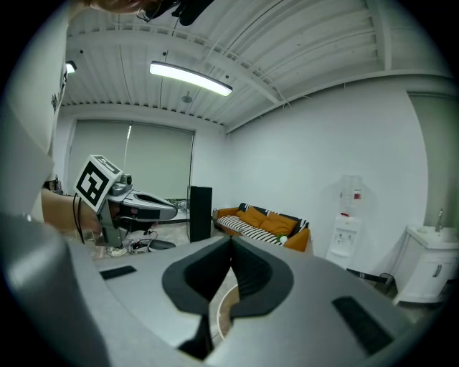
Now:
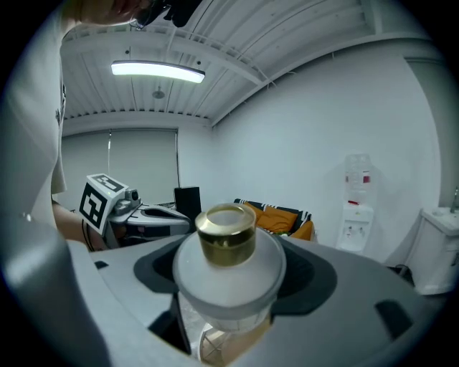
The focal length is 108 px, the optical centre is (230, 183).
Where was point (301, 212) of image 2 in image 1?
[300, 220]
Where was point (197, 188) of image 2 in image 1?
[210, 189]
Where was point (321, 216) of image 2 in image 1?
[317, 225]
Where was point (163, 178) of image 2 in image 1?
[176, 175]
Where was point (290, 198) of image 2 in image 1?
[292, 207]
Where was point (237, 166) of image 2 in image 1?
[246, 173]
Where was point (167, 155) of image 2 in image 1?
[182, 154]
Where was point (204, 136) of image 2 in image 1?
[218, 141]
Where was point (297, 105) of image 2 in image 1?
[307, 126]
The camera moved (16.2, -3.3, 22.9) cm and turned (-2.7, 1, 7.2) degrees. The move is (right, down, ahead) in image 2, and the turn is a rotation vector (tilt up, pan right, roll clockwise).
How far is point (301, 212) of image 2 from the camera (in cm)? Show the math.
Match in image 1: (300, 220)
Lens distortion: too large to triangulate
Depth ≈ 136.5 cm
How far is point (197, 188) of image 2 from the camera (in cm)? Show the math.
Match in image 1: (210, 189)
Lens distortion: small
Corrected for the turn = (210, 189) rotated by (2.7, -1, -7.2) degrees = (209, 187)
Disparity in x = 209 − 197 = 12 px
Pixels from centre = 209 − 230 = -21 px
Depth = (focal length × move right − pixels from centre × move ahead) / disparity = (108 × 16.2 − (-21) × 22.9) / 12 = (1749.6 − (-480.9)) / 12 = 2230.5 / 12 = 185.9 cm
